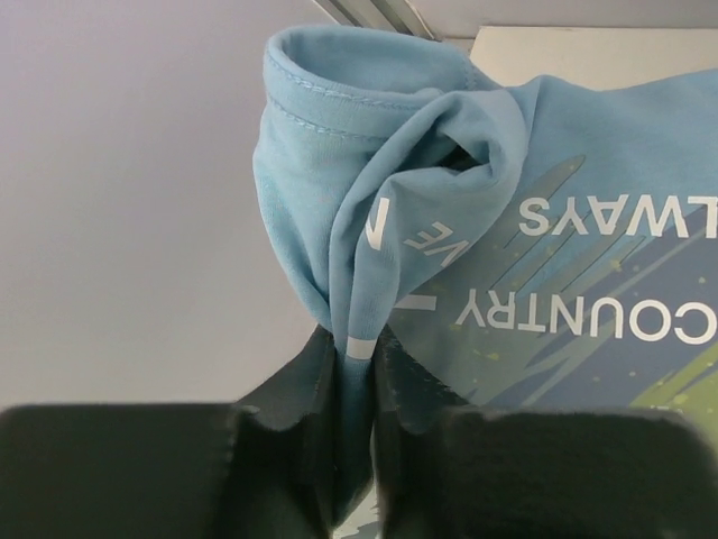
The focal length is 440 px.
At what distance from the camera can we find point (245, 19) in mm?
230

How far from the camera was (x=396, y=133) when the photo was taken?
110 millimetres

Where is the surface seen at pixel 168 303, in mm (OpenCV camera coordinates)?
(-110, 16, 252)

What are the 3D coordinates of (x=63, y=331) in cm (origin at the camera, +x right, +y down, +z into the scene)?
(-14.4, 2.7, 21.2)

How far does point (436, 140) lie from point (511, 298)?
0.212 feet

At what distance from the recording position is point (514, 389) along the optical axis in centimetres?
15.6

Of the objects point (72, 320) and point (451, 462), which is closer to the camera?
point (451, 462)

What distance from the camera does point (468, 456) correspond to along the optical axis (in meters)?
0.031

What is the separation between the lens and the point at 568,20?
0.232 meters

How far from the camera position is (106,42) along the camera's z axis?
0.184 meters

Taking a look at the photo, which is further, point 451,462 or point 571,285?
point 571,285

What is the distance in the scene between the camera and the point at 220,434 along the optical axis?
34mm

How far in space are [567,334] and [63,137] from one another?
0.716 feet

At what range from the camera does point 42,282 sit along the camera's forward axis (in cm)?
19.6

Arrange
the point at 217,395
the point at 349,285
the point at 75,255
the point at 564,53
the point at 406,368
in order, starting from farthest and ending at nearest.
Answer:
1. the point at 217,395
2. the point at 564,53
3. the point at 75,255
4. the point at 349,285
5. the point at 406,368

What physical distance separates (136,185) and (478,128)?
0.571 ft

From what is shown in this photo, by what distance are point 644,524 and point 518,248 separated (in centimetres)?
13.3

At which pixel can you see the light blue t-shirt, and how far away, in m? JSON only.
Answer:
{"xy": [381, 215], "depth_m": 0.110}
